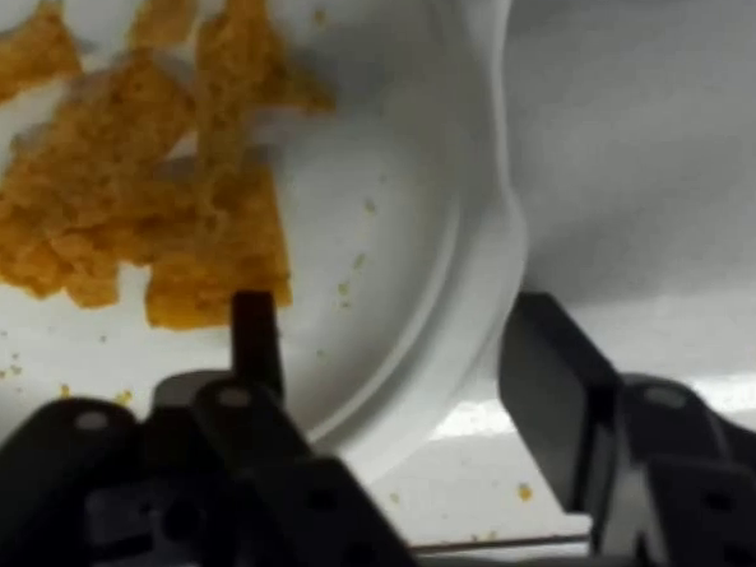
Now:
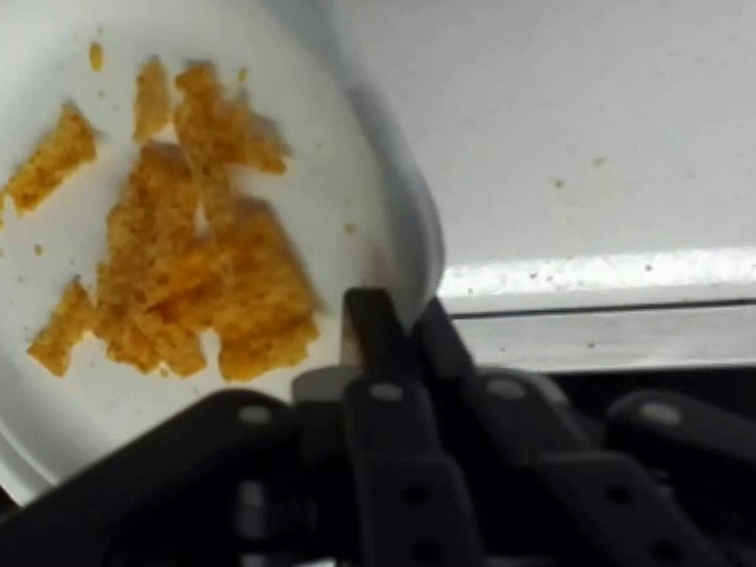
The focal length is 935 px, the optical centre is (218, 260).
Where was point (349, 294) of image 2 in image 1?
moved
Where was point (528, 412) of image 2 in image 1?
on the gripper
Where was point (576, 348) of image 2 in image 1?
out of view
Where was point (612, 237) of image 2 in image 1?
out of view
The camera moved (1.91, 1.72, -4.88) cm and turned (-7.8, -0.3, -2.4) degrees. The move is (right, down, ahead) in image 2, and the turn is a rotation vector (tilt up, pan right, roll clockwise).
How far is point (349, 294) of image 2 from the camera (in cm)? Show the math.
Match in image 1: it moved, so can't triangulate
Depth by eye ≈ 16.4 cm
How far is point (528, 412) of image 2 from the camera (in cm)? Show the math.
Match in image 1: it moves with the camera, so can't triangulate
Depth by eye ≈ 12.3 cm
